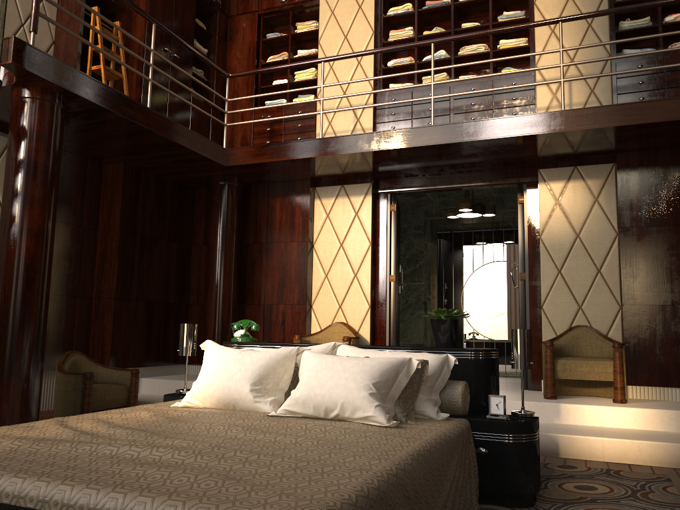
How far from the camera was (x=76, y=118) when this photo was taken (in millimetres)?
4200

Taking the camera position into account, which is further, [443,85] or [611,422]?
[443,85]

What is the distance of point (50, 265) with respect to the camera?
12.1 ft

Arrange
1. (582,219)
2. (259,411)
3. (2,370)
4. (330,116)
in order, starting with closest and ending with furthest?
(259,411) < (2,370) < (582,219) < (330,116)

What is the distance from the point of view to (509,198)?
6.66 meters

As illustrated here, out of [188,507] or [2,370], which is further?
[2,370]

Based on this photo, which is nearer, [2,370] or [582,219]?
[2,370]

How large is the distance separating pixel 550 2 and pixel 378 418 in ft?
14.6

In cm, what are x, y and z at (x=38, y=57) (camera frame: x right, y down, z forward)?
(-180, -118, 351)

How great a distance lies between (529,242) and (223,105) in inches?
139

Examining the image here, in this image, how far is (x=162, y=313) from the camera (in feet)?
18.7

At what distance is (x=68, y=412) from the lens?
405cm

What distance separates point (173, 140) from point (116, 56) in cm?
98

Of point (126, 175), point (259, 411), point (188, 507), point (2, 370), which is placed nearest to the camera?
point (188, 507)

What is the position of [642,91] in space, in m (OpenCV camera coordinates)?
(2.49, -1.35, 4.85)

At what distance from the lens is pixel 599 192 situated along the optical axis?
190 inches

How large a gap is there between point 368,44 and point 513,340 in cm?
401

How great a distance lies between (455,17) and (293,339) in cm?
347

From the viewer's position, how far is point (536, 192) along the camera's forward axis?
513cm

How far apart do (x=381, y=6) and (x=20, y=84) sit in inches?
142

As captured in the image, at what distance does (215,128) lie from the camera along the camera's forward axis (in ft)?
20.6

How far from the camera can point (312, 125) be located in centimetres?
598

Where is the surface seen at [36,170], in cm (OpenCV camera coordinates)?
(-186, -52, 362)
